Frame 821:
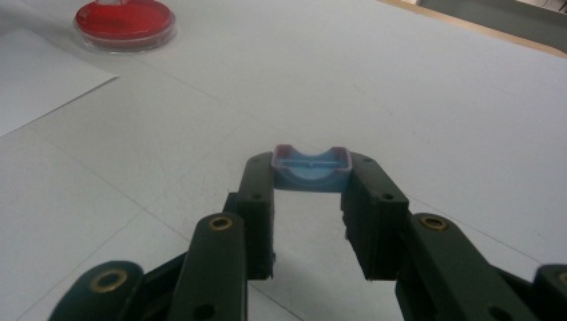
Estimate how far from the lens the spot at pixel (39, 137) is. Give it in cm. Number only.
16.8
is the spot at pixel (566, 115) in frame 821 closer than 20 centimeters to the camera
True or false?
false
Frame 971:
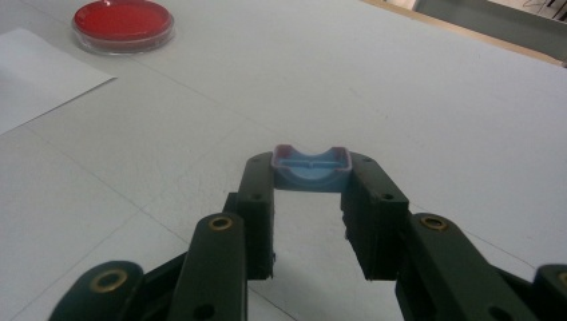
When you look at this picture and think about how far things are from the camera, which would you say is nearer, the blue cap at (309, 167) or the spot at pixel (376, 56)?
blue cap at (309, 167)
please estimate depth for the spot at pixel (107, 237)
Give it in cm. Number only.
13.4
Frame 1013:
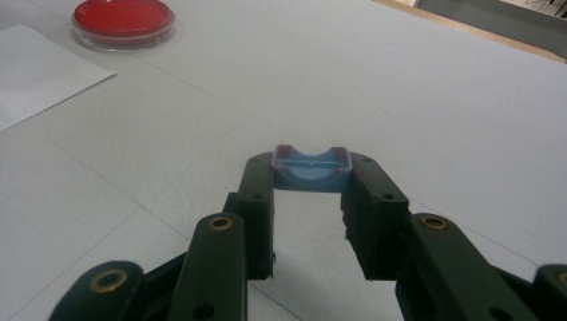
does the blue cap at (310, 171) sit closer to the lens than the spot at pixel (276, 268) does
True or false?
true
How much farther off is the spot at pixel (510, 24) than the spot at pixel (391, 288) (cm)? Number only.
117.2
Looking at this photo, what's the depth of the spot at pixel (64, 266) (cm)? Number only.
12.2
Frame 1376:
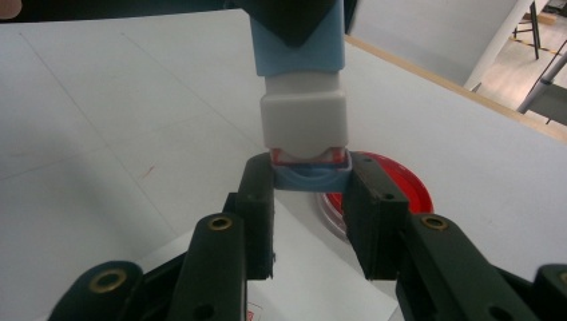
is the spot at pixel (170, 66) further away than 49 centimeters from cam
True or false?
false
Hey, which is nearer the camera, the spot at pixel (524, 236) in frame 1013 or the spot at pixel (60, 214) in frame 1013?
spot at pixel (60, 214) in frame 1013
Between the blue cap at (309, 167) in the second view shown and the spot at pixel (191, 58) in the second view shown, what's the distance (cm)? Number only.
20.4
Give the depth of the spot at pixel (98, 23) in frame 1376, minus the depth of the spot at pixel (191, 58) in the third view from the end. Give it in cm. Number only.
11.6
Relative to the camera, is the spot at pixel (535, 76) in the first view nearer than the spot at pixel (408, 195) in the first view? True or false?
false
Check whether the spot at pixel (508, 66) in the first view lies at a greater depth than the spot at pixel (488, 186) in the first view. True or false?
true
